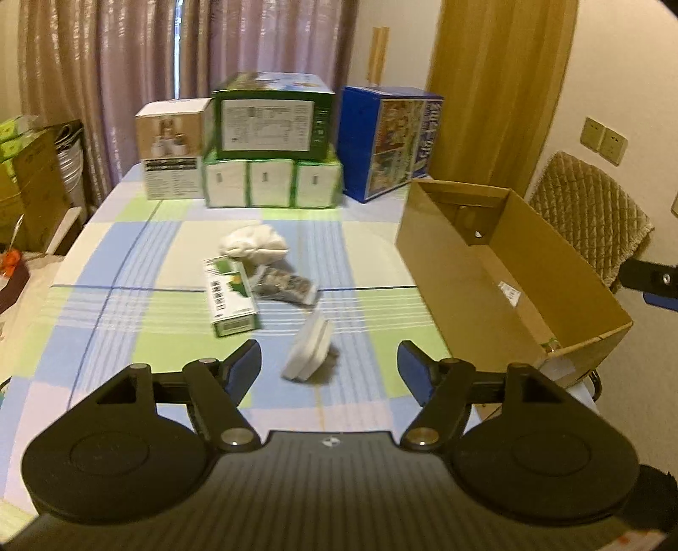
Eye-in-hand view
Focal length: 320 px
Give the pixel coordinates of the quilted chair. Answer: [588, 212]
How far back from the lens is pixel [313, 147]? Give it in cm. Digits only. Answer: 52.4
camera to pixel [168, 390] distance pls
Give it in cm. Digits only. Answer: 8.5
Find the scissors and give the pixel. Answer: Scissors not found.
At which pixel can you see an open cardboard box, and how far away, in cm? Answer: [461, 293], 34.6 centimetres
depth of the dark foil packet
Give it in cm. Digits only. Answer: 40.7
